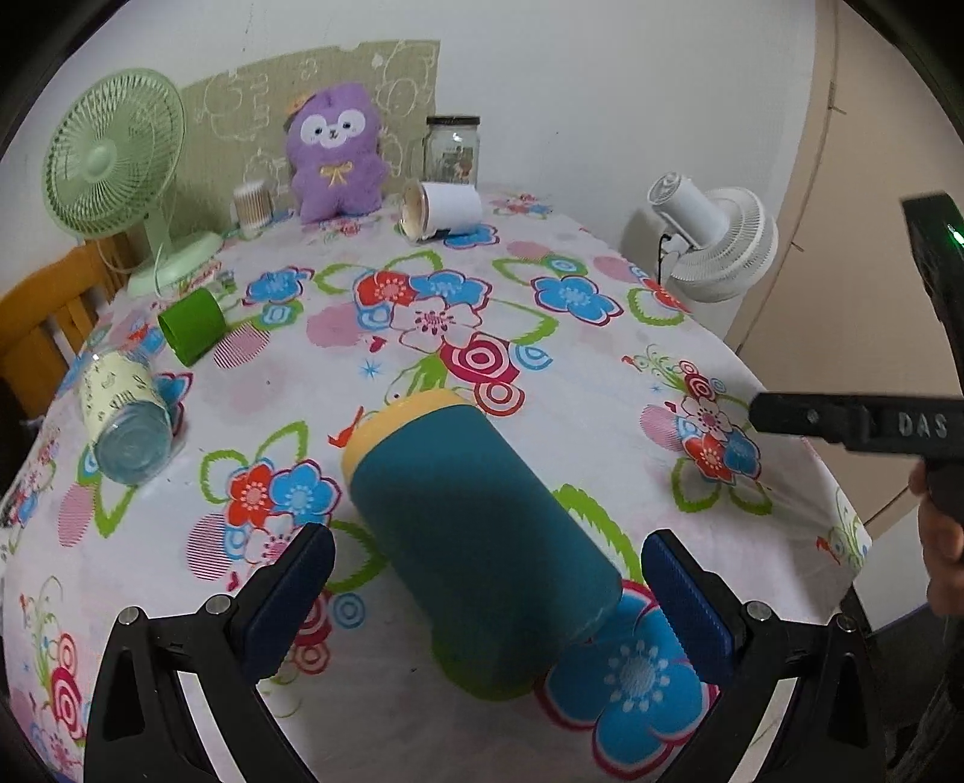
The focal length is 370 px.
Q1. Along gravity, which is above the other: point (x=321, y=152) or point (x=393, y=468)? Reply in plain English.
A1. It's point (x=321, y=152).

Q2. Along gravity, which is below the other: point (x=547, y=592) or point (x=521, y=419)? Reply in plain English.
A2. It's point (x=521, y=419).

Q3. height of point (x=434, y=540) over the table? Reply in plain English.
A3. Its height is 47 mm.

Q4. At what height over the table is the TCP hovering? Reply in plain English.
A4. The drop is 38 mm.

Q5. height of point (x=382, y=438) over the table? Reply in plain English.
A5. Its height is 54 mm.

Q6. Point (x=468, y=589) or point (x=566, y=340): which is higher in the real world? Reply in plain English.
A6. It's point (x=468, y=589).

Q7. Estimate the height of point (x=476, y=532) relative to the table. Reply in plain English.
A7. Its height is 50 mm.

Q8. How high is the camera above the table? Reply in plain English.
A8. The camera is at 160 mm.

